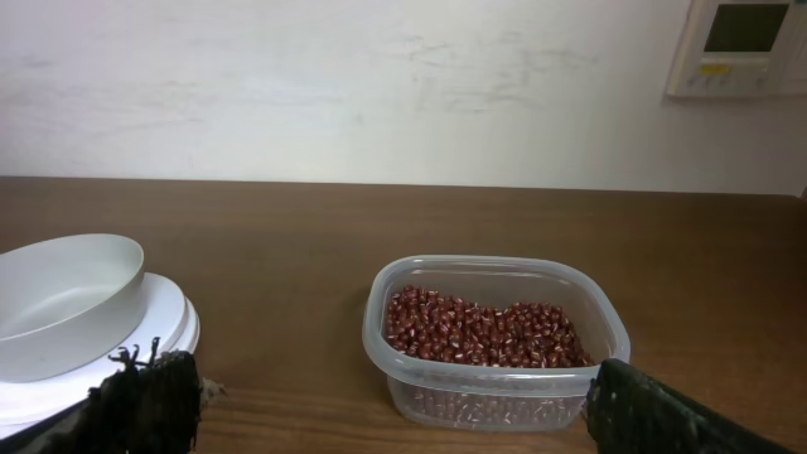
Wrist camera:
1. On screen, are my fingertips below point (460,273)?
yes
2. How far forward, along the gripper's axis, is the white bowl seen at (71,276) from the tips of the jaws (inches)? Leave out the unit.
8.0
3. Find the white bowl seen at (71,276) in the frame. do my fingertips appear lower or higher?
lower
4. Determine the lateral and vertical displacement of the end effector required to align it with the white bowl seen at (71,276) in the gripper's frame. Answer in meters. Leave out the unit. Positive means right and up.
-0.264, -0.100
